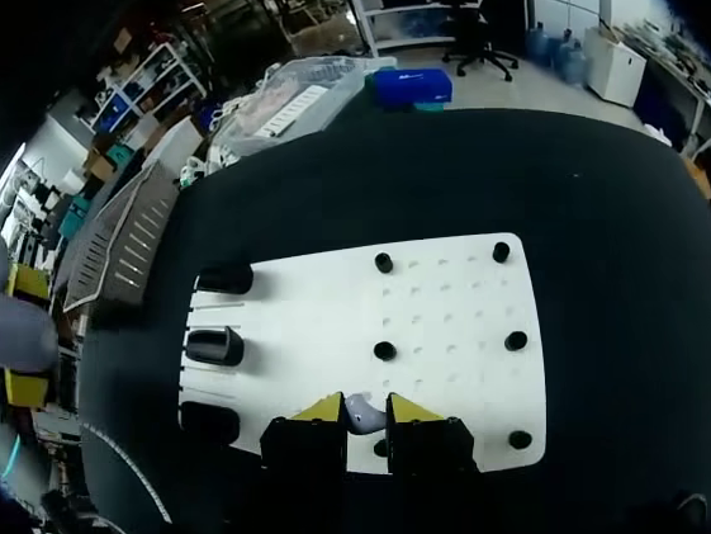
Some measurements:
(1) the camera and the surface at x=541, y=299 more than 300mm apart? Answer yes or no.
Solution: No.
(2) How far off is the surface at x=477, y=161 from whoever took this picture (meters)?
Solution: ~0.216m.
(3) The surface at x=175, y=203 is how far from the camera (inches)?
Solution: ~14.7in.
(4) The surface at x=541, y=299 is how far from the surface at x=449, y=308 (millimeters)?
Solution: ~68mm.
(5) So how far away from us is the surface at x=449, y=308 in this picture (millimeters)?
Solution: ~160mm.
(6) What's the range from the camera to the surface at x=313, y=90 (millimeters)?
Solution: ~606mm.
